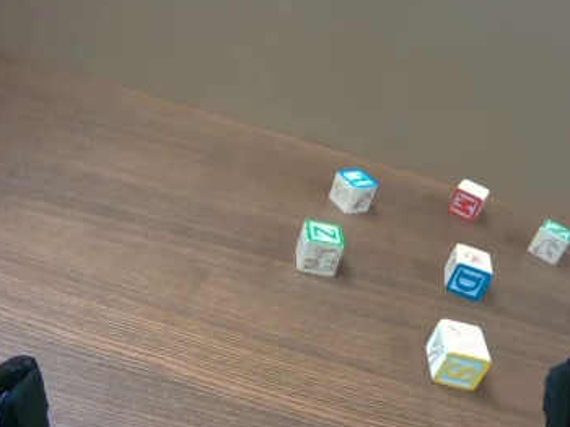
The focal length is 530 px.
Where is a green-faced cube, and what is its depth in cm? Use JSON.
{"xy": [321, 242], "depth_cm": 39.8}
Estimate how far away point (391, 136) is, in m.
0.618
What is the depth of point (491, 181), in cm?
62.8
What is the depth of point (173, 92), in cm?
62.9
